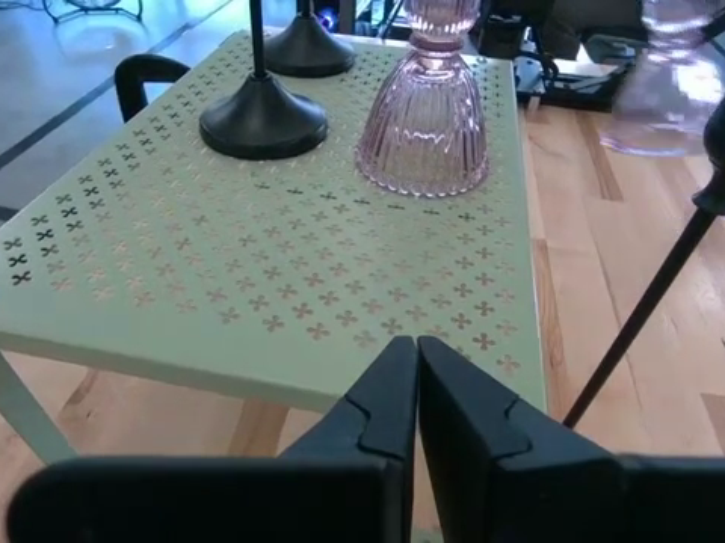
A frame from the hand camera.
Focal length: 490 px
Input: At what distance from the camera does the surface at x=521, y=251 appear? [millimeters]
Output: 214 mm.
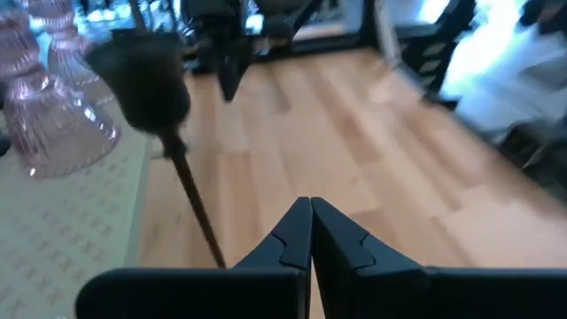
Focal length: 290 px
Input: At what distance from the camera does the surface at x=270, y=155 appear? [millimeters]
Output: 442 mm.
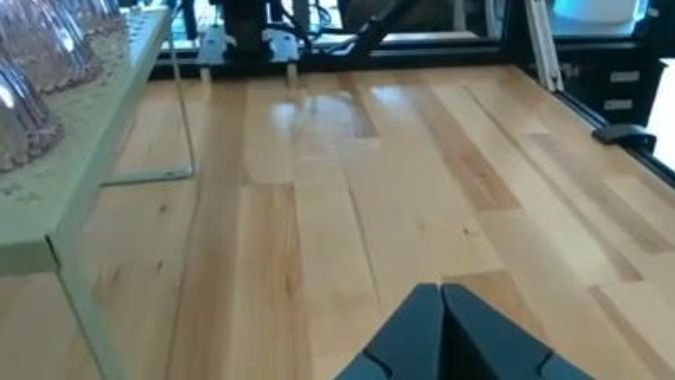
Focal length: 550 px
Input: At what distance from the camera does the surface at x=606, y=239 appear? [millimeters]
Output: 393 mm.
